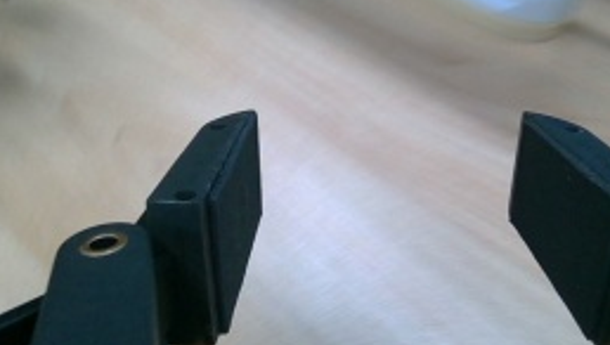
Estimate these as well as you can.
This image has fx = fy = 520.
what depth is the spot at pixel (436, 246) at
16.2 centimetres
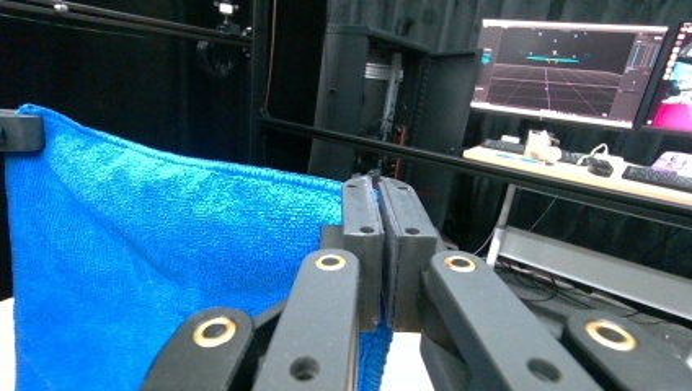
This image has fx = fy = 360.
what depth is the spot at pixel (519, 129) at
175.8 centimetres
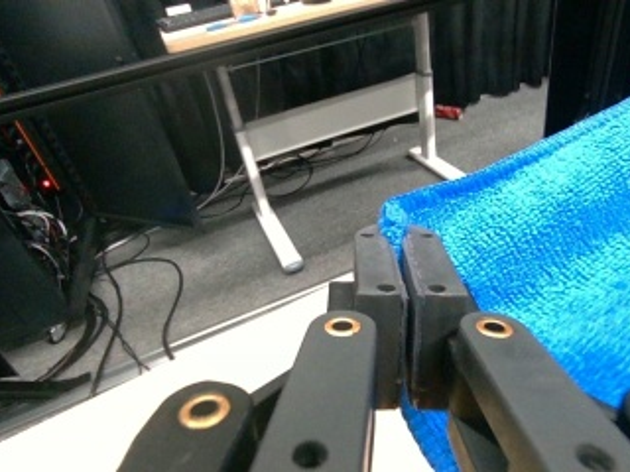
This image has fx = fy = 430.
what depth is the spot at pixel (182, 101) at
169.9 centimetres
